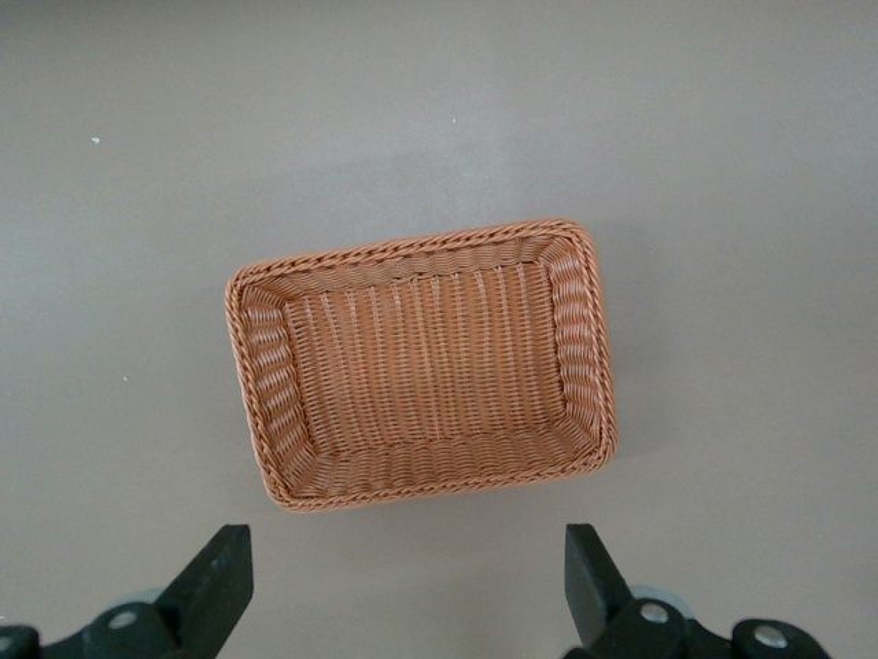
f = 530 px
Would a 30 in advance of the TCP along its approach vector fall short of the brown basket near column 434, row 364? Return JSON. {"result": false}
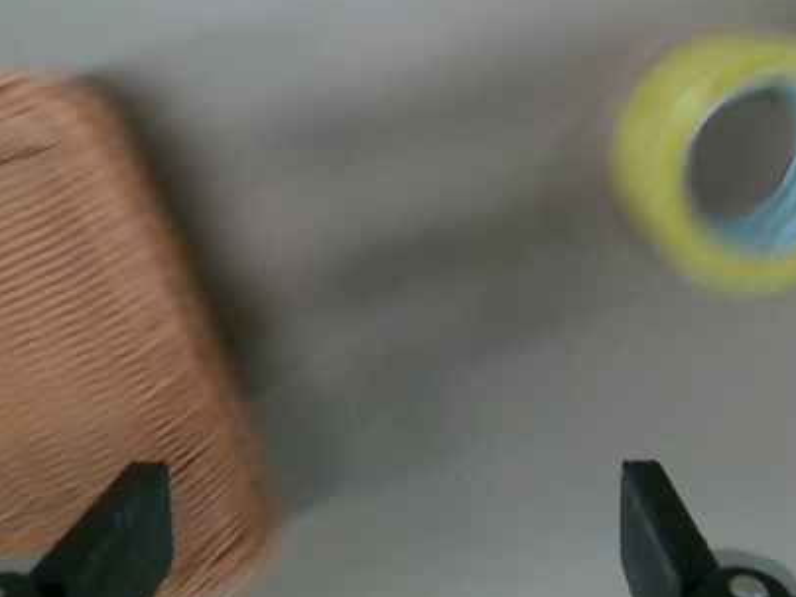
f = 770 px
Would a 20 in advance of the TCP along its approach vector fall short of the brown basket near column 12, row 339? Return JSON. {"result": false}
